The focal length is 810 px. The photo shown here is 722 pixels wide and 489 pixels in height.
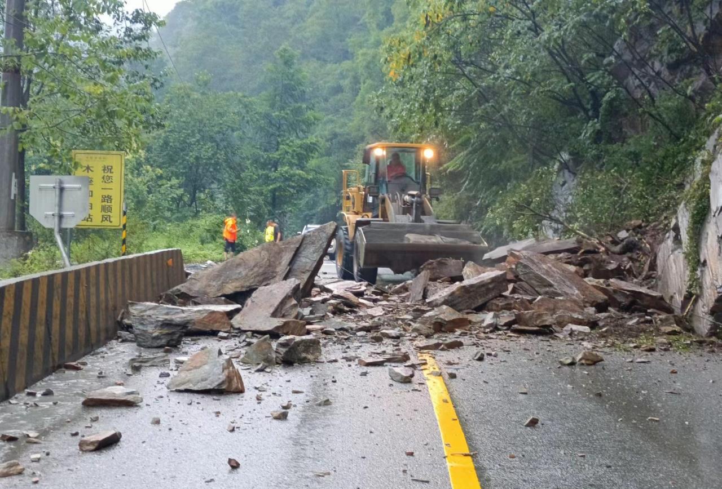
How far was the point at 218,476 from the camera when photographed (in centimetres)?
462

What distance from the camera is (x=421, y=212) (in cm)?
1986

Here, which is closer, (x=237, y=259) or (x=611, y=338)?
(x=611, y=338)

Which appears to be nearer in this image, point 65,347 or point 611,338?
point 65,347

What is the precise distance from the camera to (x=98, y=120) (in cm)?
1686

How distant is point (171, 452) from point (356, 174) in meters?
21.4

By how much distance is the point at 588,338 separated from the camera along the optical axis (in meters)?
9.88

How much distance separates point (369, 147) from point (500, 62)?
433 cm

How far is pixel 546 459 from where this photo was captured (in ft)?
16.6

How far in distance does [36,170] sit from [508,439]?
2862cm

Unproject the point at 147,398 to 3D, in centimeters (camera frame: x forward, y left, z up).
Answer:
(652, 171, -124)

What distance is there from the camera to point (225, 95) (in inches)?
2087

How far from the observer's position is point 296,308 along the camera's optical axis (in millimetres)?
10617

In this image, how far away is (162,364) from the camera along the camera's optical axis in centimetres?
799

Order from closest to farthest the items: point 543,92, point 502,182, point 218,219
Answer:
point 543,92 < point 502,182 < point 218,219

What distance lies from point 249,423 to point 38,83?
17656mm

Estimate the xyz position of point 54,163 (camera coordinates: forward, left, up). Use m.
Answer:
(18.06, 6.81, 1.81)

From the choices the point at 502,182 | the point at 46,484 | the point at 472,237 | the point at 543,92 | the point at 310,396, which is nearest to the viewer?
the point at 46,484

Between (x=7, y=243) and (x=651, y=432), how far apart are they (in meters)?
15.1

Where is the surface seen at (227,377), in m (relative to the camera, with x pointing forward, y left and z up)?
(6.78, 1.11, -1.11)

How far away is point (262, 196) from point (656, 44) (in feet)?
131

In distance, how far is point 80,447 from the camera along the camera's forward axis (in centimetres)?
505

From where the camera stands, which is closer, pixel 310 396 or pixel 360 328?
pixel 310 396
